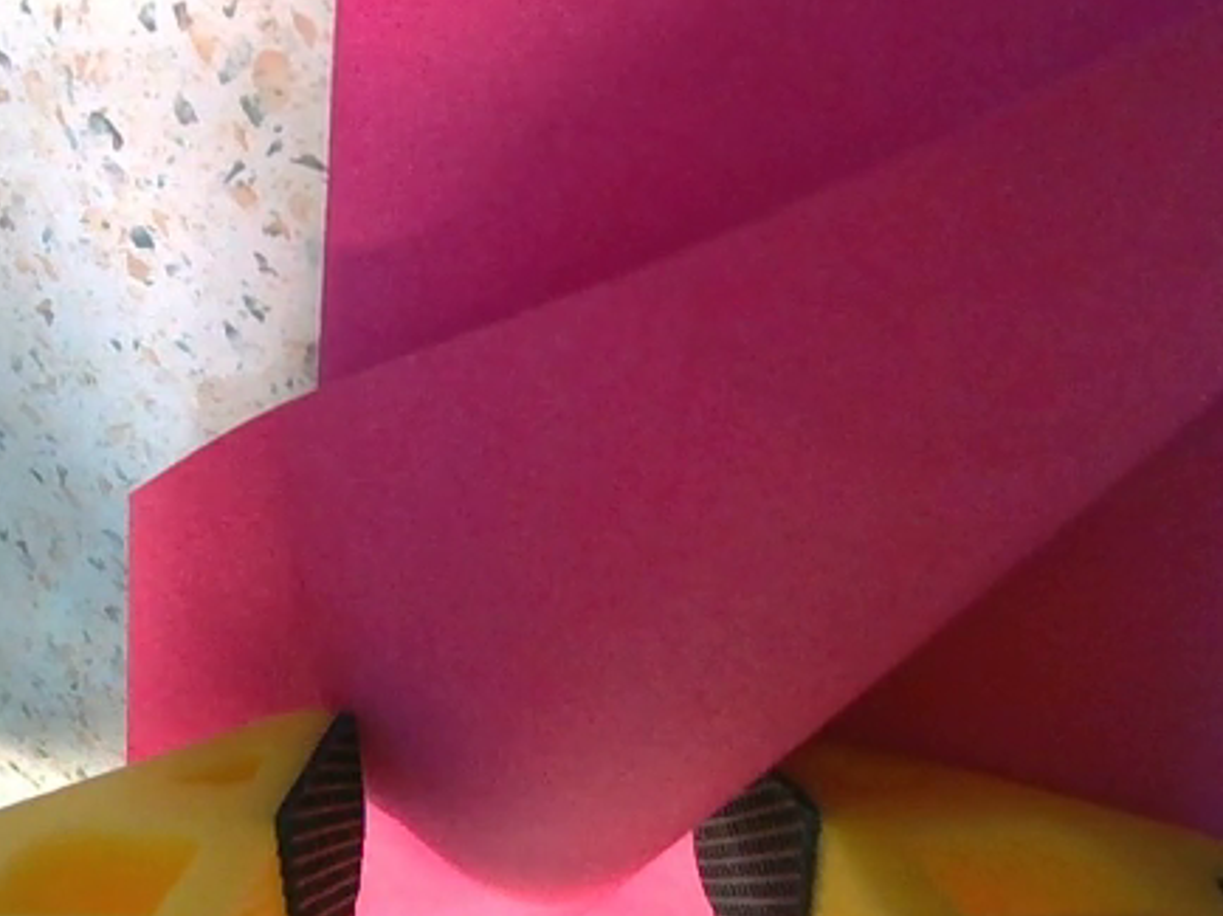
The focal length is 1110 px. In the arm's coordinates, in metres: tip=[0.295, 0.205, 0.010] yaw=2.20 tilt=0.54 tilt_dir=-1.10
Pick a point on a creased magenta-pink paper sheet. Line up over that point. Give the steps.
Creased magenta-pink paper sheet: at (863, 201)
Where the gripper would land: (550, 764)
Gap right in the image ≈ 0.021 m
Gap up in the image ≈ 0.051 m
Image right, in the arm's axes = (cos(yaw), sin(yaw)) = (cos(2.20), sin(2.20)) = (-0.589, 0.808)
Image up, in the arm's axes = (-sin(yaw), cos(yaw)) = (-0.808, -0.589)
Move = gap right · image right + gap up · image up = 0.021 · (-0.589, 0.808) + 0.051 · (-0.808, -0.589) = (-0.054, -0.013) m
Goal = tip + move = (0.295, 0.205) + (-0.054, -0.013) = (0.241, 0.192) m
Distance to move = √((-0.054)² + (-0.013)²) = 0.056 m
Lined up already (within 0.02 m)? 0.056 ≥ 0.02, so no
